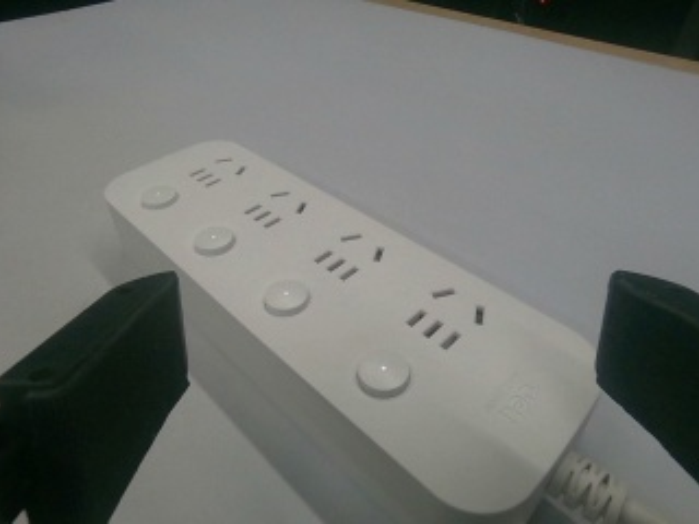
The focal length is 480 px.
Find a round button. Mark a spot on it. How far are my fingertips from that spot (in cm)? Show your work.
Where the fingertips would meet: pixel (377, 298), depth ≈ 11.2 cm
Round button: pixel (383, 374), depth ≈ 13.0 cm
Forward = object depth − fingertip depth = 13.0 − 11.2 = 1.8 cm
Right of the fingertips ≈ 0.3 cm
Down from the fingertips ≈ 2.2 cm
Total distance = √(forward² + right² + down²) = √(1.8² + 0.3² + 2.2²) = 2.9 cm
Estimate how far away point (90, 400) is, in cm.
6.3
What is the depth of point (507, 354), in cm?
13.4
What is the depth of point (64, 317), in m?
0.192
